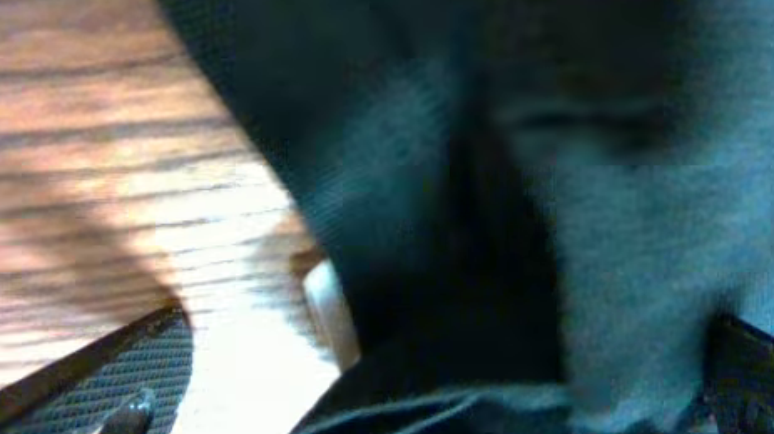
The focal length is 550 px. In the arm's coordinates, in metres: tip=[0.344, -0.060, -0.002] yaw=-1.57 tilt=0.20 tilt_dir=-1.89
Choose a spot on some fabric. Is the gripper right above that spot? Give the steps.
Fabric: at (592, 67)
Spot straight below the gripper: (446, 338)
Gap right in the image ≈ 0.022 m
Gap up in the image ≈ 0.047 m
Image right, in the arm's axes = (cos(yaw), sin(yaw)) = (cos(-1.57), sin(-1.57)) = (0.001, -1.000)
Image up, in the arm's axes = (-sin(yaw), cos(yaw)) = (1.000, 0.001)
Move = gap right × image right + gap up × image up = 0.022 × (0.001, -1.000) + 0.047 × (1.000, 0.001) = (0.047, -0.022) m
Goal = tip + move = (0.344, -0.060) + (0.047, -0.022) = (0.391, -0.082) m
Length of the move = √(0.047² + (-0.022)²) = 0.052 m
Lined up (within 0.02 m)? 0.052 ≥ 0.02, so no
